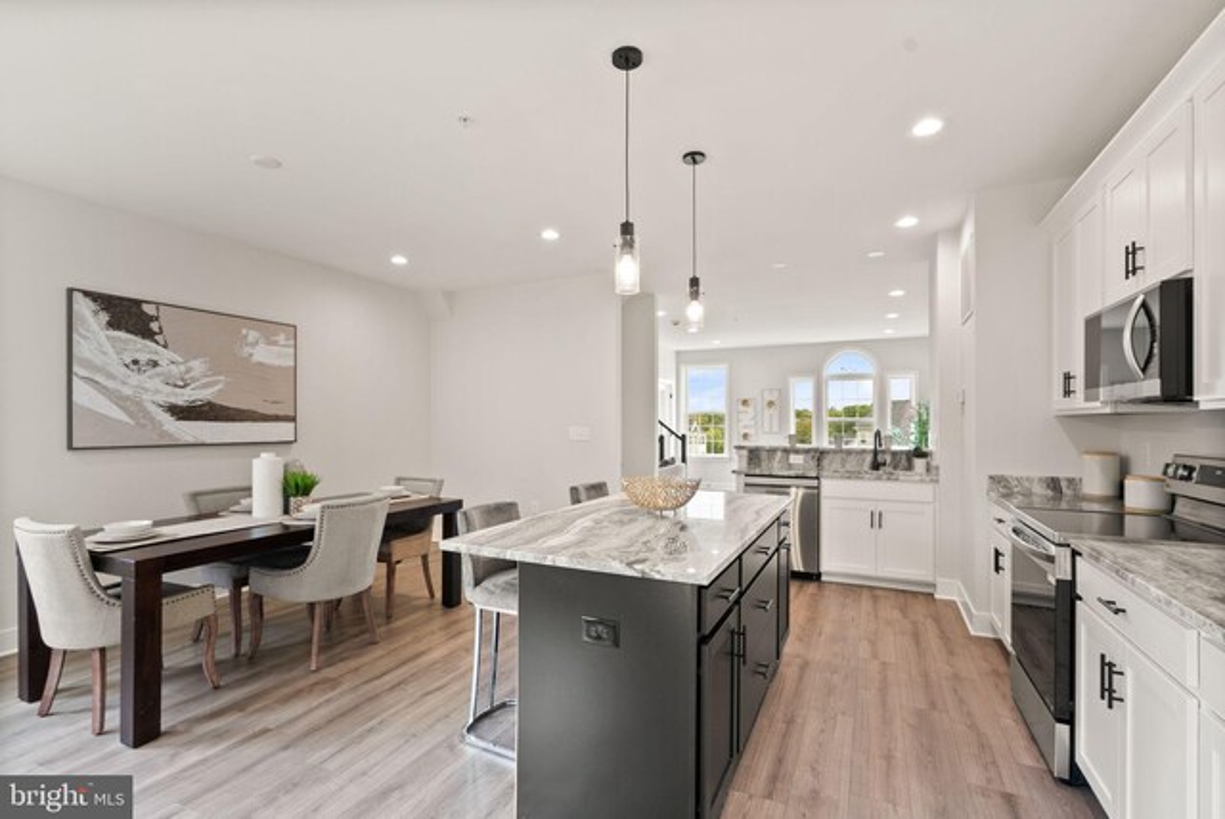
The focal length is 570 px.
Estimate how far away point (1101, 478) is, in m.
2.904
